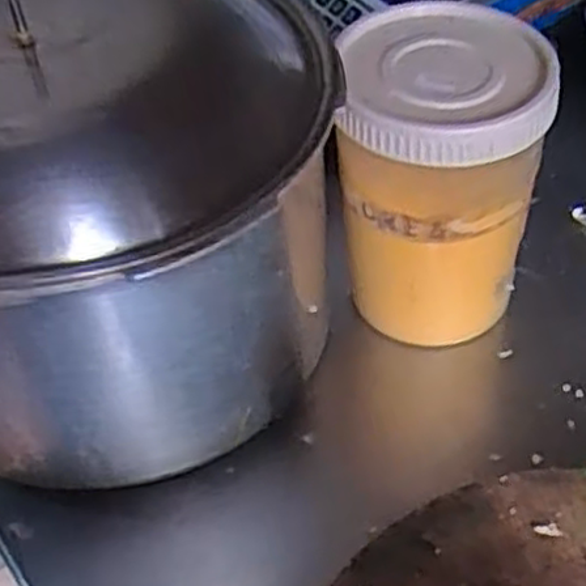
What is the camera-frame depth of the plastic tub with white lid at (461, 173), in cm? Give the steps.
Edges: (450, 1), (441, 348)
Physical size parallel to the image plane ≈ 20.9 cm
Size in pixels = √((450 - 441)² + (348 - 1)²) = 347 px
Focal length ≈ 870 px
Depth = focal length · physical size / size in pixels = 870 · 20.9 / 347 = 52.4 cm
